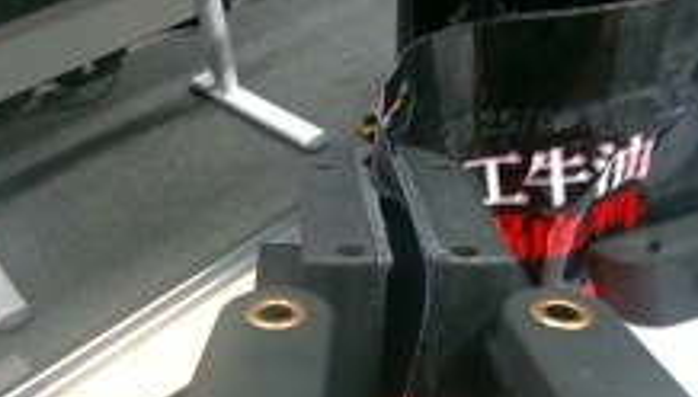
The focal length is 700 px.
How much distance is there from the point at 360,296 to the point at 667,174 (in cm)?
7.7

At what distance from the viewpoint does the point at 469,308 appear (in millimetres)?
81

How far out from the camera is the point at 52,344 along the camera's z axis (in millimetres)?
1260

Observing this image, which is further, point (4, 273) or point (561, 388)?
point (4, 273)

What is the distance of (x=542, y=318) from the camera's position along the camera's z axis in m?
0.08

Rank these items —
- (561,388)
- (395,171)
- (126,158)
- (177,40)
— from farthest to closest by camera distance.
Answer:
(177,40), (126,158), (395,171), (561,388)

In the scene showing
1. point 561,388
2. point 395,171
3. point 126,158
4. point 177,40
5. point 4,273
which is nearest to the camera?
point 561,388

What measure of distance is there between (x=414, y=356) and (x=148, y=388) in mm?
296

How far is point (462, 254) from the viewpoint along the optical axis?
8.3cm

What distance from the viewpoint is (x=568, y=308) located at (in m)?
0.08

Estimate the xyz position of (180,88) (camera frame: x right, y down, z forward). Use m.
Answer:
(-0.485, -0.317, 2.007)

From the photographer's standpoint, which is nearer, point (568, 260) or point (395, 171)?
point (395, 171)

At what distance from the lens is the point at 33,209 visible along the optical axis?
158.8 centimetres

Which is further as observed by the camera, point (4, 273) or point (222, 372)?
point (4, 273)

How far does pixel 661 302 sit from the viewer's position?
0.449ft

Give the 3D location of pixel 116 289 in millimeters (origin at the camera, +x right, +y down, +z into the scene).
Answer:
(-462, 182, 1362)

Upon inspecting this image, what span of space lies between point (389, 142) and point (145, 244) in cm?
142.8

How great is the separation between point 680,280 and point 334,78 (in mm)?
1881

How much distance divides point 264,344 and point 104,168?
174.2 centimetres

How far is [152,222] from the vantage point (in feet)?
5.00

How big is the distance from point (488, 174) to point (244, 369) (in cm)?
6.9

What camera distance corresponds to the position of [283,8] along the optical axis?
7.938 ft

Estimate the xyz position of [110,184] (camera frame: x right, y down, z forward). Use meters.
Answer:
(-0.572, -0.033, 1.653)
